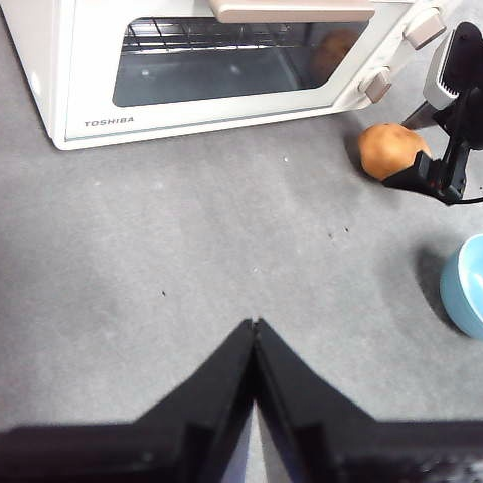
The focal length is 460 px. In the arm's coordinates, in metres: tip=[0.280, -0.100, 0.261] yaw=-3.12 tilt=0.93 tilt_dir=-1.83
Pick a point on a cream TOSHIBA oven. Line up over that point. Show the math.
Cream TOSHIBA oven: pixel (206, 70)
Spot straight below the gripper: (132, 450)
Error right in the image ≈ 0.023 m
Error up in the image ≈ 0.351 m
Image right, in the arm's axes = (cos(yaw), sin(yaw)) = (cos(-3.12), sin(-3.12)) = (-1.000, -0.022)
Image up, in the arm's axes = (-sin(yaw), cos(yaw)) = (0.022, -1.000)
Move = error right × image right + error up × image up = 0.023 × (-1.000, -0.022) + 0.351 × (0.022, -1.000) = (-0.015, -0.352) m
Goal = tip + move = (0.280, -0.100) + (-0.015, -0.352) = (0.265, -0.452) m
Distance to move = √((-0.015)² + (-0.352)²) = 0.352 m
Lined up before moving (within 0.02 m)? 0.352 ≥ 0.02, so no
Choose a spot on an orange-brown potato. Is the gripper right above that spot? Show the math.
Orange-brown potato: pixel (388, 150)
Spot straight below the gripper: (132, 450)
Error right in the image ≈ 0.230 m
Error up in the image ≈ 0.303 m
Image right, in the arm's axes = (cos(yaw), sin(yaw)) = (cos(-3.12), sin(-3.12)) = (-1.000, -0.022)
Image up, in the arm's axes = (-sin(yaw), cos(yaw)) = (0.022, -1.000)
Move = error right × image right + error up × image up = 0.230 × (-1.000, -0.022) + 0.303 × (0.022, -1.000) = (-0.223, -0.308) m
Goal = tip + move = (0.280, -0.100) + (-0.223, -0.308) = (0.057, -0.408) m
Distance to move = √((-0.223)² + (-0.308)²) = 0.380 m
Lined up (within 0.02 m)? 0.380 ≥ 0.02, so no
